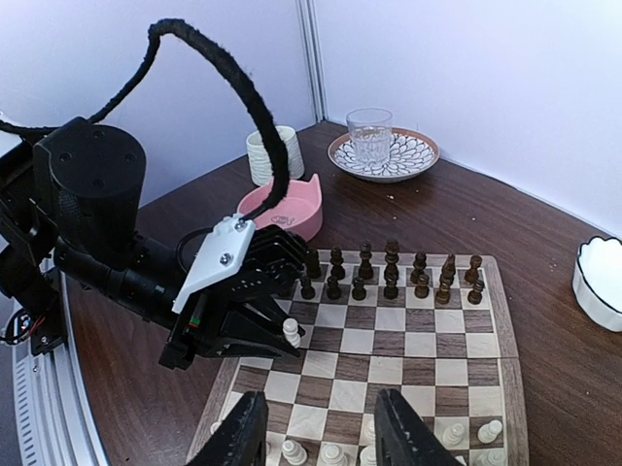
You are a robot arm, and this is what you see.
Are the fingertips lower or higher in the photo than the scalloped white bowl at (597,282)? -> In the photo, the fingertips appear lower than the scalloped white bowl at (597,282).
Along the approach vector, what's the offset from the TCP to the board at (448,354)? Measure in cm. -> About 14.6 cm, forward only.
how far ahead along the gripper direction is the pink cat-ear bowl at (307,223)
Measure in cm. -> 35.5 cm along the approach axis.
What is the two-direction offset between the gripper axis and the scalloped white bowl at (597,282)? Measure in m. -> Go 0.366 m right and 0.103 m down.
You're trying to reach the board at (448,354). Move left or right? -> Pretty sure it's right.
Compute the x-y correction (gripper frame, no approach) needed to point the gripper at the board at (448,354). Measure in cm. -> You'd move 12.2 cm right and 13.2 cm down.
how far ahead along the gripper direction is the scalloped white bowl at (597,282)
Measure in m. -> 0.204 m more.
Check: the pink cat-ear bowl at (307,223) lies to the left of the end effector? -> Yep
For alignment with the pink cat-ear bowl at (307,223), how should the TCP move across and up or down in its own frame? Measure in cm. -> Move 1.4 cm left and 8.6 cm down.
